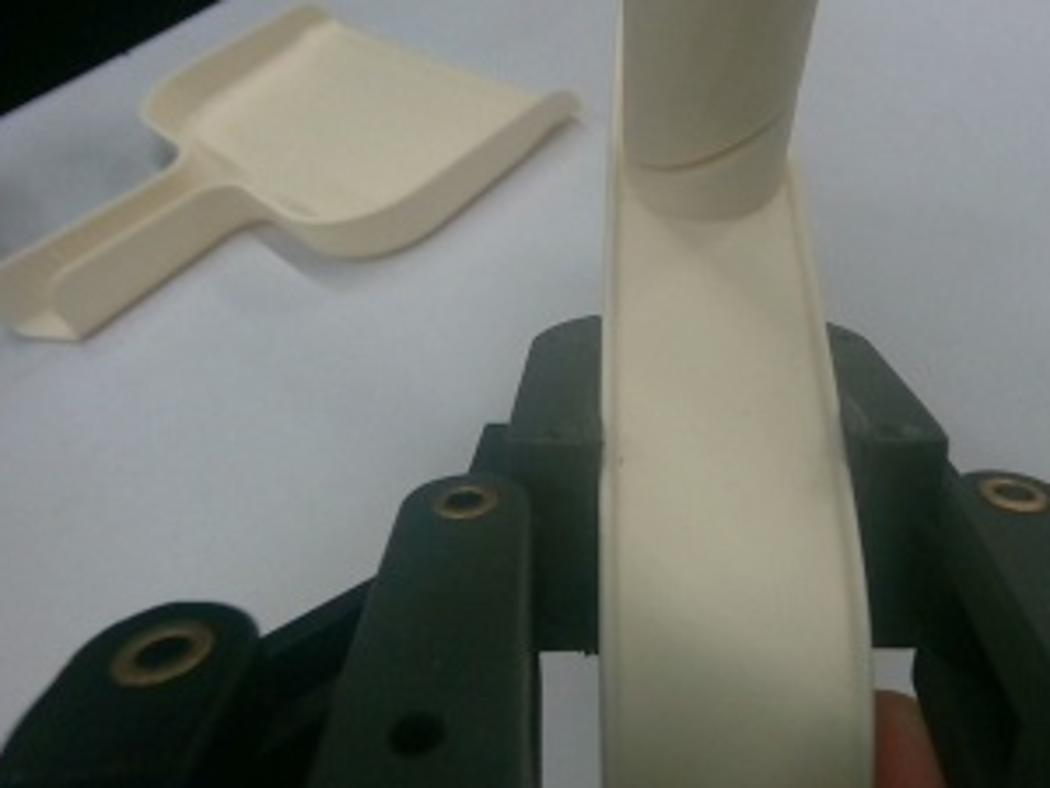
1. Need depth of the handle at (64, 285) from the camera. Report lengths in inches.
9.4 inches
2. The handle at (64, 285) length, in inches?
3.4 inches
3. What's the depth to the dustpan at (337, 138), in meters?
0.298 meters
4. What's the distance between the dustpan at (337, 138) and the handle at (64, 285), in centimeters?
10.9 centimeters
